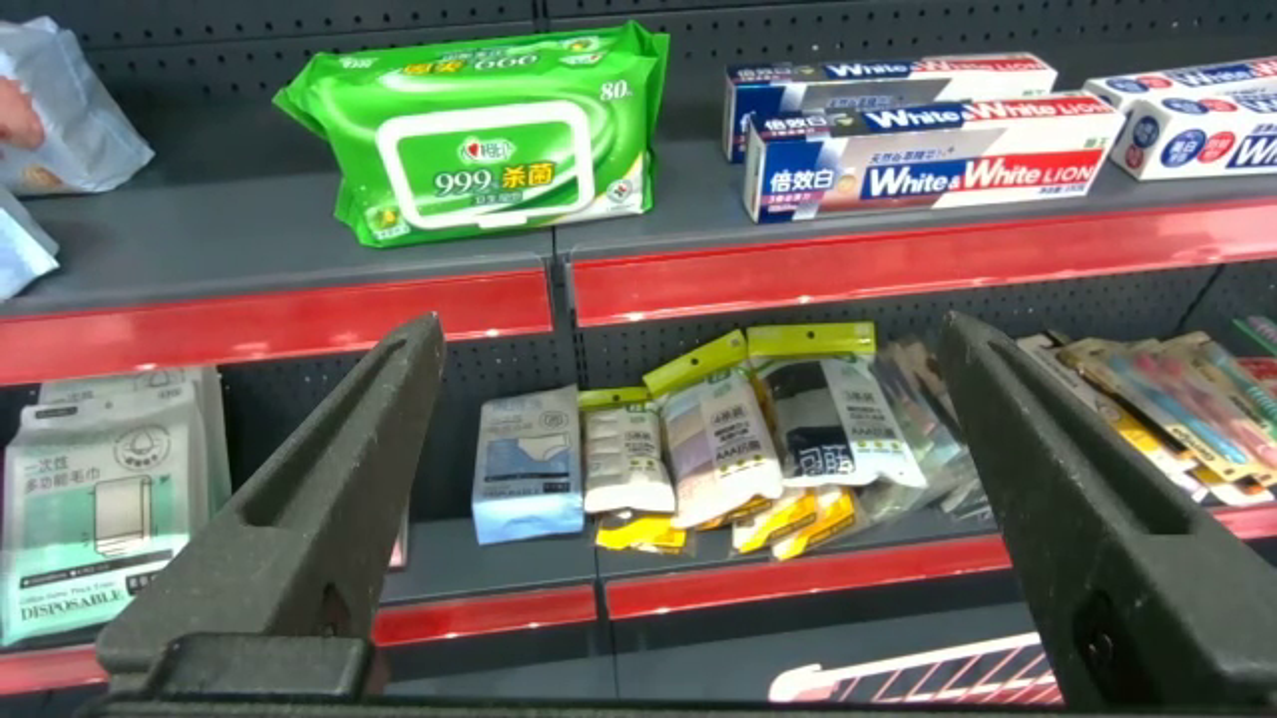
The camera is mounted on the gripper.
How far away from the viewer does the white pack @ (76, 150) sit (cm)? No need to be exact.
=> 46 centimetres
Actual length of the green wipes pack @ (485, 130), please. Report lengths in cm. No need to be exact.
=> 19 centimetres
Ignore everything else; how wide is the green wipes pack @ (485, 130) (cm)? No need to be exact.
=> 11 centimetres
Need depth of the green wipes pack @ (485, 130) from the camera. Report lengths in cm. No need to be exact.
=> 37 centimetres
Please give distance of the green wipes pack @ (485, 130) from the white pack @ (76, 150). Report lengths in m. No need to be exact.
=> 0.33 metres
